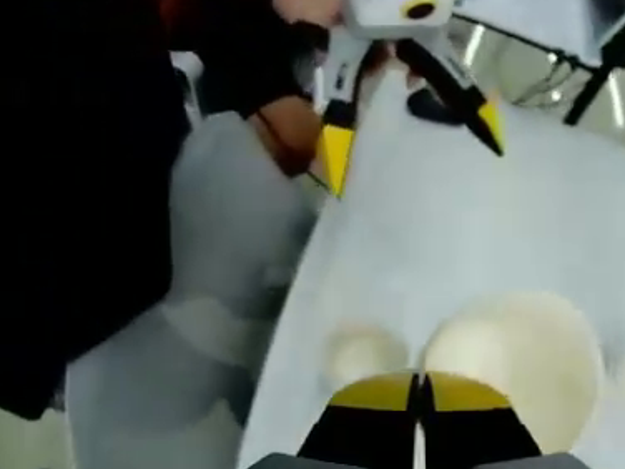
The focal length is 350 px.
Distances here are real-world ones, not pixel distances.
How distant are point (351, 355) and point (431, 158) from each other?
0.305 meters

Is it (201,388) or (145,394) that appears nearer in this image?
(145,394)

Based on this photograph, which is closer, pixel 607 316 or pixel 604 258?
pixel 607 316

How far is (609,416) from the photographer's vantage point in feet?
0.923

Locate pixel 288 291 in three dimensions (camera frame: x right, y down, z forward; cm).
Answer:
(-3.2, 7.1, 43.8)

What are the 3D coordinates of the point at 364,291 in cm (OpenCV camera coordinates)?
(5.8, 6.5, 39.4)

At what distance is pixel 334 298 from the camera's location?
394mm

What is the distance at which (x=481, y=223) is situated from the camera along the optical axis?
1.360ft

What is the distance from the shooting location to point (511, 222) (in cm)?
41.1

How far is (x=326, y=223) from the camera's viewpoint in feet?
1.426

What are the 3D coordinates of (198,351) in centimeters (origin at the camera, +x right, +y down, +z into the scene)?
(-13.0, 12.4, 35.7)

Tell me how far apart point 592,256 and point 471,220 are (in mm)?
192

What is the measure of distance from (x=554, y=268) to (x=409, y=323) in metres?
0.209

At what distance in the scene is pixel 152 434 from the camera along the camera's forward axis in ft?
1.045

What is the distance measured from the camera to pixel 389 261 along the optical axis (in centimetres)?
40.6

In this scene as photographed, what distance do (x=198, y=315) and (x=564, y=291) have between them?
43.7 cm

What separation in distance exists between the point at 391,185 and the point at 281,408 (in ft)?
1.001

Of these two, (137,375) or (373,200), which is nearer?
(137,375)

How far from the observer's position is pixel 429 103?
48.2 centimetres

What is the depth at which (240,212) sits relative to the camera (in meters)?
0.364

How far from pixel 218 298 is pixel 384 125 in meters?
0.332
